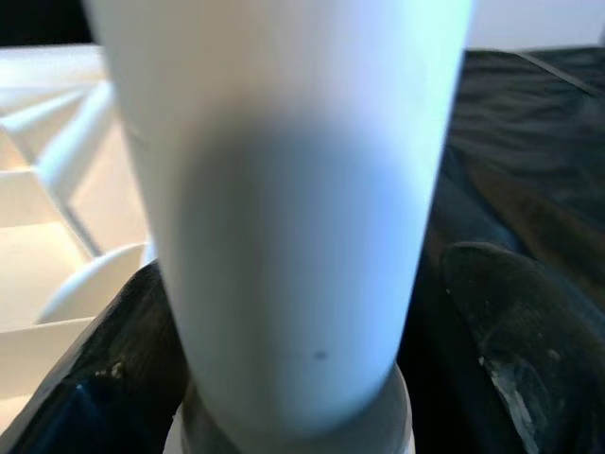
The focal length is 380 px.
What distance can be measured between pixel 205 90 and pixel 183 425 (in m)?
0.06

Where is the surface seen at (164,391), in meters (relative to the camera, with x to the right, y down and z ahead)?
(-0.023, 0.028, 0.063)

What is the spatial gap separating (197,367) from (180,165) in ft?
0.11

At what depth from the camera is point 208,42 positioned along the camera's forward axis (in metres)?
0.06

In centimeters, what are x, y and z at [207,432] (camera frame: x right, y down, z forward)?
(-1.6, 3.7, 6.6)

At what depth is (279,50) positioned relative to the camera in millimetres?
45

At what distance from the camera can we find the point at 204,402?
0.216 feet

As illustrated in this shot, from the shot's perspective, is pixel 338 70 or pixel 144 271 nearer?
pixel 338 70

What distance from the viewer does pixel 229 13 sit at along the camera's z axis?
0.147 ft

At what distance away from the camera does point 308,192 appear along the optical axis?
2.08 inches

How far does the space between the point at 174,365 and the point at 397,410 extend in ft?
0.13

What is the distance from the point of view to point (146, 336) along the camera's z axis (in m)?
0.06

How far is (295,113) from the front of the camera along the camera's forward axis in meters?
0.05

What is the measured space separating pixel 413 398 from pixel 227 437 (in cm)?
3.2

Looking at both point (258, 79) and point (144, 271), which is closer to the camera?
point (258, 79)

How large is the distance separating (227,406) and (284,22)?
57mm

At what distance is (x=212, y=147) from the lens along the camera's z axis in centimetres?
5.1

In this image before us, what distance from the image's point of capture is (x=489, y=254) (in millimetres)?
69

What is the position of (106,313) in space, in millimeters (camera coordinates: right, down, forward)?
(-34, 16, 65)

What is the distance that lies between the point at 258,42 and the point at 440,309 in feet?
0.16
